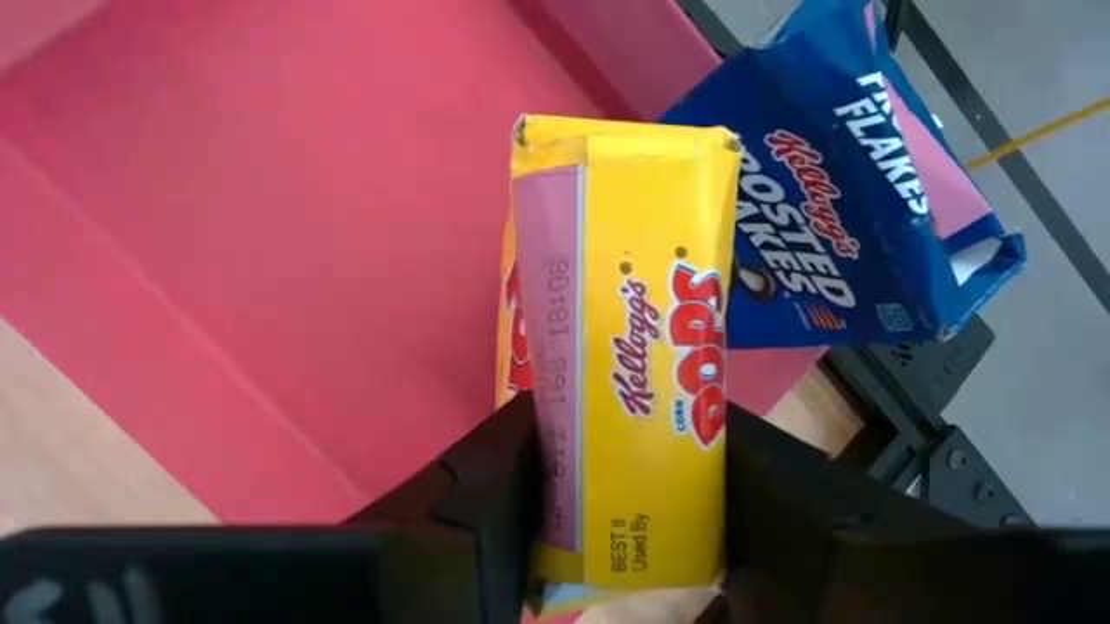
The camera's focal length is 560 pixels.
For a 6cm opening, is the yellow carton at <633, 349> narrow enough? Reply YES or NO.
YES
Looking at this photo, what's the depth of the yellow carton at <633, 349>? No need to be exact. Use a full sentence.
From where the picture was taken, the yellow carton at <633, 349> is about 8cm away.
